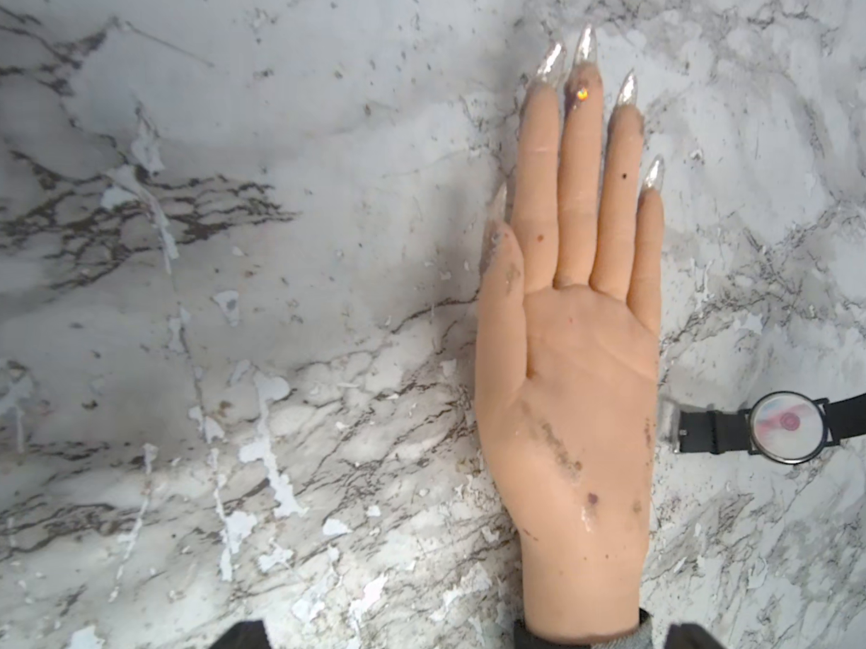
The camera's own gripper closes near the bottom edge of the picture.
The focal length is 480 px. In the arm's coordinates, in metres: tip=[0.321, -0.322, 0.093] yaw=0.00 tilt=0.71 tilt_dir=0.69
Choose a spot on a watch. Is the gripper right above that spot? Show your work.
Watch: at (789, 425)
Going straight down, the gripper lands at: (333, 525)
Error right in the image ≈ 0.204 m
Error up in the image ≈ 0.021 m
Image right, in the arm's axes = (cos(yaw), sin(yaw)) = (cos(0.00), sin(0.00)) = (1.000, 0.000)
Image up, in the arm's axes = (-sin(yaw), cos(yaw)) = (0.000, 1.000)
Move = error right × image right + error up × image up = 0.204 × (1.000, 0.000) + 0.021 × (0.000, 1.000) = (0.204, 0.021) m
Target = tip + move = (0.321, -0.322) + (0.204, 0.021) = (0.525, -0.301) m
Distance to move = √(0.204² + 0.021²) = 0.205 m
Lined up (within 0.02 m)? 0.205 ≥ 0.02, so no
